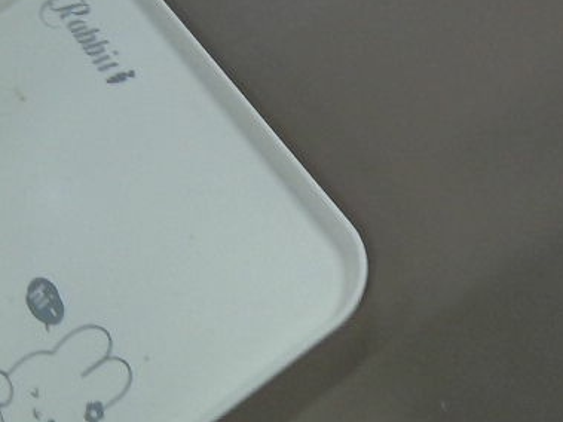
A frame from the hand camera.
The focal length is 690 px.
How far back from the lens is the surface at [345, 318]? Write numbers in words.

Thirty-two centimetres.

Depth-wise, the surface at [440, 274] or the surface at [125, 222]: which comes first?

The surface at [440, 274].

Tell me how far into the scene the surface at [205, 30] sits, measured from the camera. Write numbers in words.

Forty-two centimetres.

Camera-to-surface at [69, 141] range? Write numbers in words.

Forty centimetres.

Estimate the camera's range to the surface at [201, 17]. Write numbers in words.

Forty-two centimetres.

What's the camera's distance to the surface at [97, 162]? Write numbers in words.

Thirty-nine centimetres.

